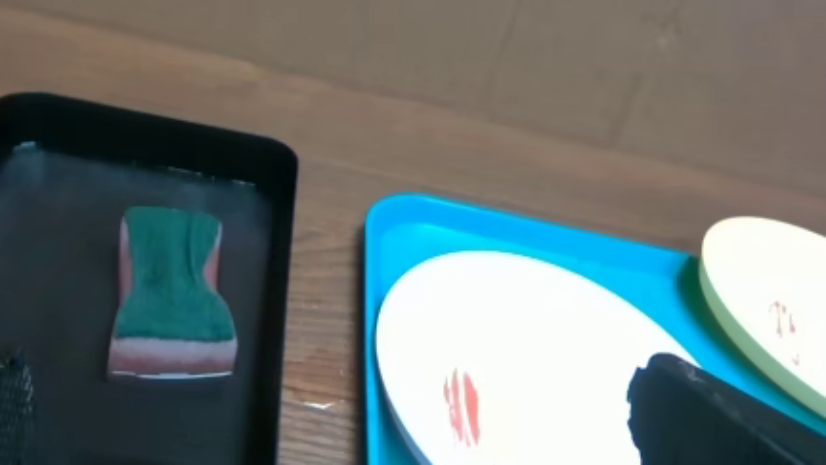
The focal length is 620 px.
- If the gripper moved sideways into the sponge at <173, 330>, which side of the gripper, left or right, would trail behind the contact, as the camera sees it?
- Right
- To push the sponge at <173, 330> off the farther of the photo's left and right edges, which side of it do I poke, right or left?
- Left
